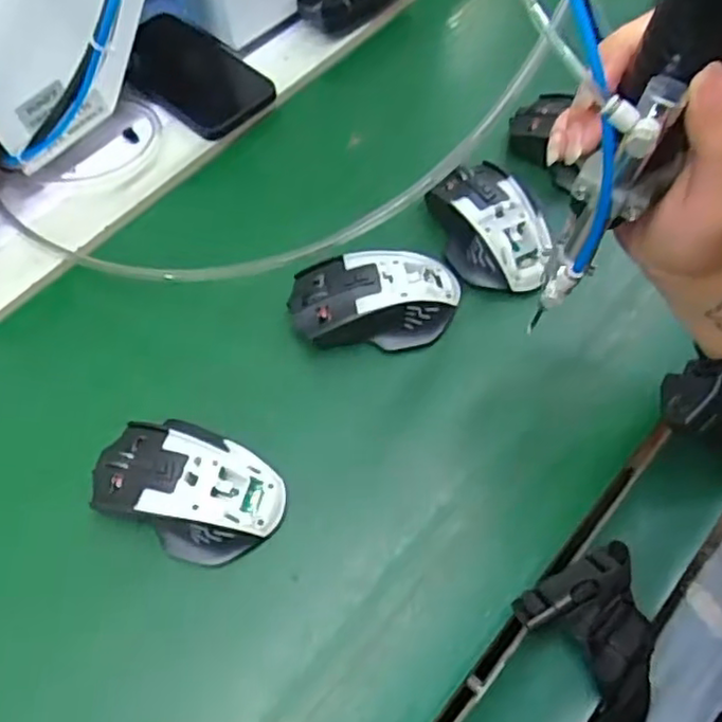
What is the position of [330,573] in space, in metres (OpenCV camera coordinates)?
(-0.018, 0.126, 0.419)

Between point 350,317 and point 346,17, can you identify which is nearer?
point 350,317

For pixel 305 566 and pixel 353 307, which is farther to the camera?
pixel 353 307

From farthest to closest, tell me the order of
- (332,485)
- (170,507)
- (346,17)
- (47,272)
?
(346,17) > (47,272) > (332,485) > (170,507)

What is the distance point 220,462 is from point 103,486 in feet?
0.246

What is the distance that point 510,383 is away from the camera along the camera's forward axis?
47.8 centimetres

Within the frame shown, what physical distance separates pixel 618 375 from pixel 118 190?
407 mm

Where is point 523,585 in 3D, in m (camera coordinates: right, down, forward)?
(0.097, 0.135, 0.422)

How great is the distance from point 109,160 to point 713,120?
474mm

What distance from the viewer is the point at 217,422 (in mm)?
477

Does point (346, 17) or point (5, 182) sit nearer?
point (5, 182)

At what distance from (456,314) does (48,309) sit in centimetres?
29.4

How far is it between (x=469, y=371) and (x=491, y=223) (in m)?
0.107

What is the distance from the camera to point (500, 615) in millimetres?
412

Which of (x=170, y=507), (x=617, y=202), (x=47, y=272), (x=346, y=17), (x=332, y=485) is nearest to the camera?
(x=617, y=202)

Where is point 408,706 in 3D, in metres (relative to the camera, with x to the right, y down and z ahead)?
(0.026, 0.189, 0.386)

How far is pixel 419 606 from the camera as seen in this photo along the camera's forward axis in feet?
1.353

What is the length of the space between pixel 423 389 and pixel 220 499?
0.505 ft

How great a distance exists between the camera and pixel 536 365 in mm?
483

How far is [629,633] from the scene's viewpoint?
0.386m

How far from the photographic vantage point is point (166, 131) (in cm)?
59.0

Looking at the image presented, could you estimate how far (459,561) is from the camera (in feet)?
1.397

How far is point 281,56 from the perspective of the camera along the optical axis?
62.9 cm
